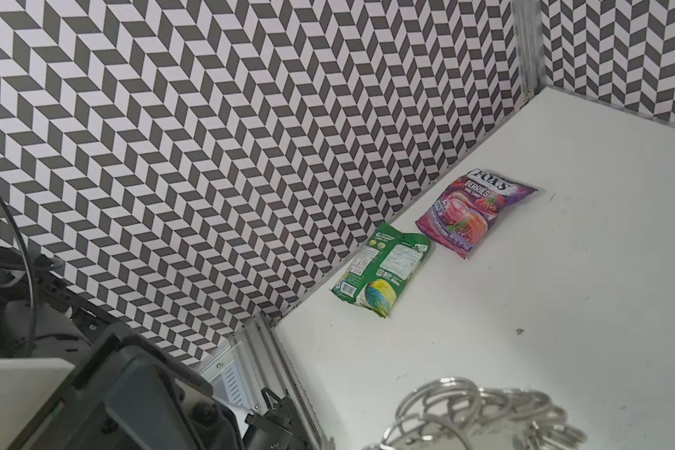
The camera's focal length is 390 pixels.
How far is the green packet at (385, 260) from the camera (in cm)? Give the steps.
True size ≈ 14.9 cm
Edges: (358, 305), (403, 233)
Apparent size = √((403 − 358)² + (305 − 233)²) = 85 px
Distance = focal length × true size ÷ apparent size = 390 × 14.9 ÷ 85 = 68.4 cm
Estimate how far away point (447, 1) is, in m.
0.608
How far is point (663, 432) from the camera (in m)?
0.417
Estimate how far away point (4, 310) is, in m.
0.193
